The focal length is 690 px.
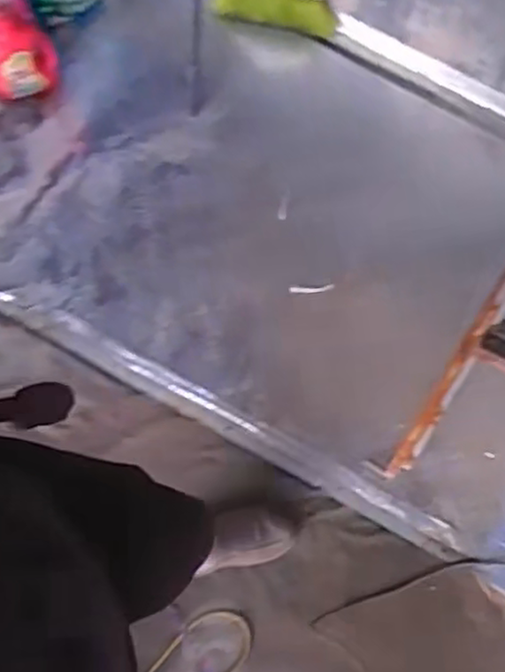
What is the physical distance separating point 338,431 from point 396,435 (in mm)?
113

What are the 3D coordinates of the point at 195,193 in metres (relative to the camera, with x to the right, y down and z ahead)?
(-0.116, -0.303, 1.600)

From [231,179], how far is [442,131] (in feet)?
1.657

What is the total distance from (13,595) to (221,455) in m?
0.998

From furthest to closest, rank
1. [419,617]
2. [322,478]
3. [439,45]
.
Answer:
[439,45], [322,478], [419,617]

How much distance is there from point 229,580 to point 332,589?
0.614ft

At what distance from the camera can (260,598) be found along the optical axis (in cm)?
121.7

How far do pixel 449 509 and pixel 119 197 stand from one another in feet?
3.213

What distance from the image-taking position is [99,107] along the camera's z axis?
169.3 centimetres

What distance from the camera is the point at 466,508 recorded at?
1268mm

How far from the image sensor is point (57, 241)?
1.586 meters

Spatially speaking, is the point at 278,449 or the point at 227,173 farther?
the point at 227,173

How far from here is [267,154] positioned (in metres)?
1.626

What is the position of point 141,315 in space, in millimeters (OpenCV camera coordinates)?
(-217, -32, 1456)

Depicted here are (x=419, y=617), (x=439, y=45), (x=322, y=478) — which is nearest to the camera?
(x=419, y=617)

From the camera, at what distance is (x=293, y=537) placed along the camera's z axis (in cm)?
125.5

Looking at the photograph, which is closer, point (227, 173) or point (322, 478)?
point (322, 478)

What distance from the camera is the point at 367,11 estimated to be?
5.327ft

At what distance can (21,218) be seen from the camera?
1617mm

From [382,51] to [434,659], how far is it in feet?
4.354

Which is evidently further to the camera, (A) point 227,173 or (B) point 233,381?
(A) point 227,173

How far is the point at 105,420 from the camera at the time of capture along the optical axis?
137.9 centimetres

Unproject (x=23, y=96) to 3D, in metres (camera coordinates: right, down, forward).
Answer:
(-0.498, -0.520, 1.693)
